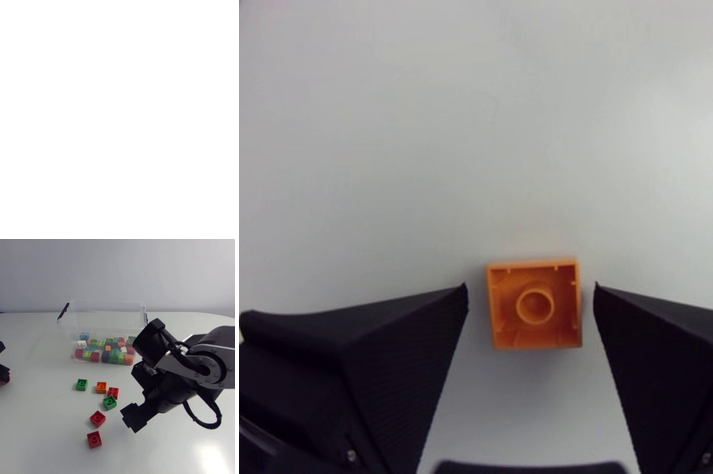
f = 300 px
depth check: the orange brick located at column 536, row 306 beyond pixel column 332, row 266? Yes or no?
no
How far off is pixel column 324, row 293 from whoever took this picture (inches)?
6.0 inches
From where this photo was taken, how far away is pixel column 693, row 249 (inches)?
4.0 inches
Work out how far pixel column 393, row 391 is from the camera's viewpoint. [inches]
2.6 inches
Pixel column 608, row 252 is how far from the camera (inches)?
4.4 inches
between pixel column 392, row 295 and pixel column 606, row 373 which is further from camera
pixel column 392, row 295
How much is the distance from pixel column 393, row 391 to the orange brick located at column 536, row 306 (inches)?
2.5 inches
